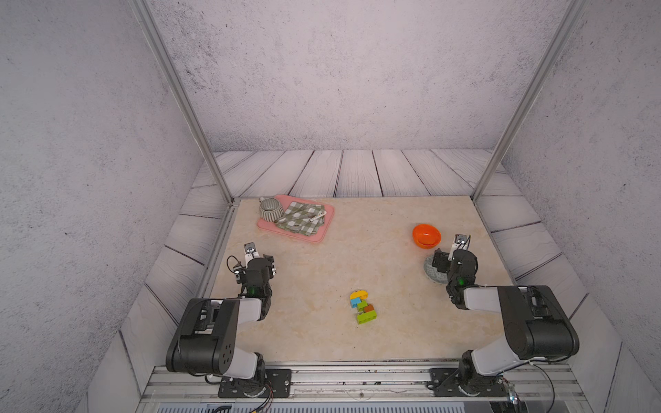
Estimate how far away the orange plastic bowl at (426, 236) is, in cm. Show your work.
Actual size ≈ 10.7 cm
Opposite edges: (426, 223), (426, 249)
Size in the image = 249 - 223 = 26 px
Focal length ≈ 260 px
Distance = focal length * actual size / size in the image = 260 * 10.7 / 26 = 107.0 cm
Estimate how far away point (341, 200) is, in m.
1.242
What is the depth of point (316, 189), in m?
1.239
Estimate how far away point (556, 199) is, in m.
0.812
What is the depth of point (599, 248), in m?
0.680
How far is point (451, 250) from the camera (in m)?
1.042
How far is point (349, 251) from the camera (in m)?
1.046
